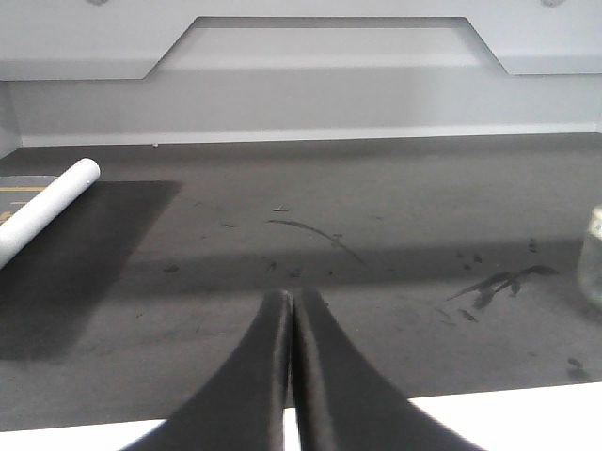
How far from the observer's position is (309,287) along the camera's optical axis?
45.1cm

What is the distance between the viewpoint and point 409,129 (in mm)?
1006

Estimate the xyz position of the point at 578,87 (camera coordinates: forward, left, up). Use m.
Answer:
(1.011, -0.624, 0.253)

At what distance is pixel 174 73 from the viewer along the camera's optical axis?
0.913 meters

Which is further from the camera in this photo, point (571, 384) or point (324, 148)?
point (324, 148)

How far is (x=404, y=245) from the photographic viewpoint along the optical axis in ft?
1.748

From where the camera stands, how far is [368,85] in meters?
0.960

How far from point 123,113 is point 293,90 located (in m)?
0.345

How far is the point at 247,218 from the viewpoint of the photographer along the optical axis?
607 mm

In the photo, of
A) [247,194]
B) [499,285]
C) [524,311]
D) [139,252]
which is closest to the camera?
[524,311]

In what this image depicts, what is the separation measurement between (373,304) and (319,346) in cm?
35.1

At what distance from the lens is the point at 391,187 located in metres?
0.714

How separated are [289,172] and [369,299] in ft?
1.270

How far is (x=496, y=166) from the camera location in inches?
31.92

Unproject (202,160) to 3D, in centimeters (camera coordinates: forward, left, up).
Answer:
(85.1, 16.0, 8.2)

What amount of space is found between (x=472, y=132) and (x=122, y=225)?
0.773 m

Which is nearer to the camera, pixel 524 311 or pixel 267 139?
pixel 524 311

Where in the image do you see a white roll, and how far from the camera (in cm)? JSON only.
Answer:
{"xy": [47, 211], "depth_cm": 56.3}
